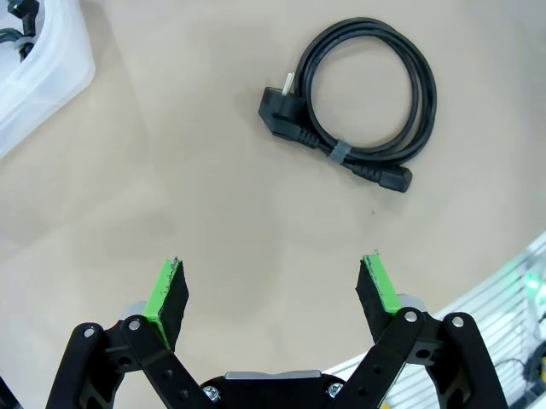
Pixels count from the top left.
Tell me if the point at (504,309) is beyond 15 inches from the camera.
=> Yes
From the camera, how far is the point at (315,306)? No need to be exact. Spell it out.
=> Twelve inches
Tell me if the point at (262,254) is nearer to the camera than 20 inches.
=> Yes
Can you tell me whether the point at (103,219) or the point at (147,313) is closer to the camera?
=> The point at (147,313)
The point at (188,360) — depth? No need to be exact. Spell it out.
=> Twelve inches
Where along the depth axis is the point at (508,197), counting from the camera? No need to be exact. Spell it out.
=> Twelve inches
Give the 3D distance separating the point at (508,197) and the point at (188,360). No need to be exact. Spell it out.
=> Sixteen inches
